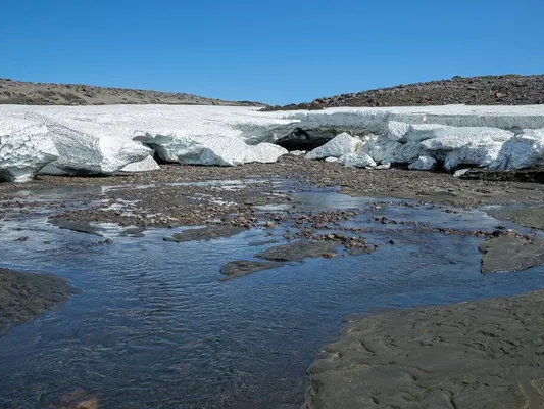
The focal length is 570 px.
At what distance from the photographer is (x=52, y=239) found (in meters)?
7.04

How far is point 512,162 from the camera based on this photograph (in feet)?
45.3

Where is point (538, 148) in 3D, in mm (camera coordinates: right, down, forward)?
(6286, -1313, 13364)

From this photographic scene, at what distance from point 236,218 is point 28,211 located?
11.2 feet

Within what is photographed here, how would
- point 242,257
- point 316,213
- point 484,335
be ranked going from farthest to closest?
point 316,213 → point 242,257 → point 484,335

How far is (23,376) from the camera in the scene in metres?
3.34

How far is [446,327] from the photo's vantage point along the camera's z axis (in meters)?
3.96

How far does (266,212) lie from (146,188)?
3805 mm

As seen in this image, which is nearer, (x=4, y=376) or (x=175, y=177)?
(x=4, y=376)

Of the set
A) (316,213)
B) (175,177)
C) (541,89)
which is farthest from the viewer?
(541,89)

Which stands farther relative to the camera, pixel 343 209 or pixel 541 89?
pixel 541 89

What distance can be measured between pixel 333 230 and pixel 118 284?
333 centimetres

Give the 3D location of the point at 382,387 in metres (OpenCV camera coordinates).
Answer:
(0.60, 1.00, 3.11)

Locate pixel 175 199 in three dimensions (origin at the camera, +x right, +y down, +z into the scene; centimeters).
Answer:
(-174, -8, 1028)

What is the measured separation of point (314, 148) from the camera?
2099 cm

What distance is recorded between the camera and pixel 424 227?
7.93m

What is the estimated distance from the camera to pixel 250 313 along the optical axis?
444 cm

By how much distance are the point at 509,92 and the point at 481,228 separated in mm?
17946

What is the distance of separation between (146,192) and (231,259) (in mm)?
5635

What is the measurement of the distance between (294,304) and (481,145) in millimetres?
11817

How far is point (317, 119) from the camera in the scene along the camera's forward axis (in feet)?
67.9

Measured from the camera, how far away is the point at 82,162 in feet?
45.2

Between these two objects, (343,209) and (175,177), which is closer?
(343,209)
